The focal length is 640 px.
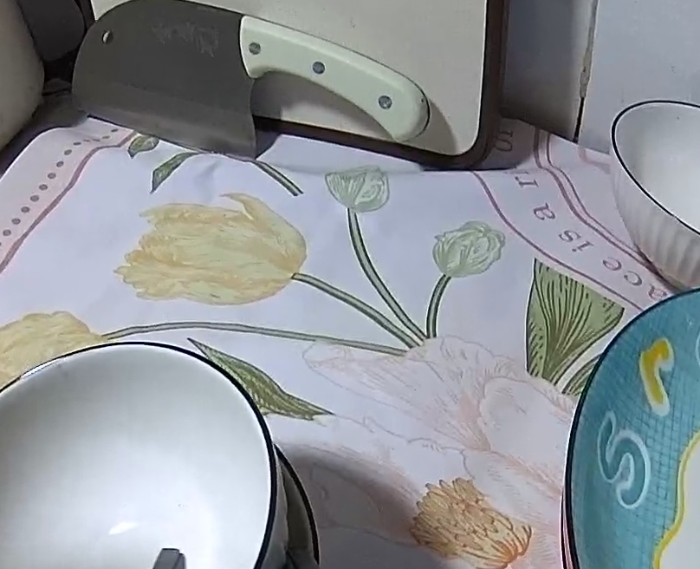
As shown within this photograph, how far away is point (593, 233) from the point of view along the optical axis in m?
0.32

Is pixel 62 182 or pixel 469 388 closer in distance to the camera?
pixel 469 388

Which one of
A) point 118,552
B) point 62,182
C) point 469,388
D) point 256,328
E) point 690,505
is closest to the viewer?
point 118,552

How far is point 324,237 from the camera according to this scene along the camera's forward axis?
12.89 inches

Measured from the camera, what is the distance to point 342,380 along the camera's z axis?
0.27 m

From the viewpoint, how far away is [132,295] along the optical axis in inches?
12.25

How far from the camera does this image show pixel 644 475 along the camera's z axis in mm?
209

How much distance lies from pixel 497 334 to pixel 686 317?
0.282 feet

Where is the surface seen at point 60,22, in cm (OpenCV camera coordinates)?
(-21.3, -21.9, 44.6)

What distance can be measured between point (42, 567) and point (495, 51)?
0.979 feet

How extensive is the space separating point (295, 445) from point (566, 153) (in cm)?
23.9

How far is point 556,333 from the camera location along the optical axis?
0.28 m

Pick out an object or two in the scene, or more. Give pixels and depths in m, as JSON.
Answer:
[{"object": "cleaver", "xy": [222, 72], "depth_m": 0.361}]

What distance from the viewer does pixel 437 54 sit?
0.32 metres

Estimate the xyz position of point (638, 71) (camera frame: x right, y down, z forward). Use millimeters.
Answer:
(166, -126, 329)

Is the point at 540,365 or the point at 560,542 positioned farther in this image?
the point at 540,365

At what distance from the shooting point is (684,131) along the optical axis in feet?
1.02

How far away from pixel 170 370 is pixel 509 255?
0.666 feet
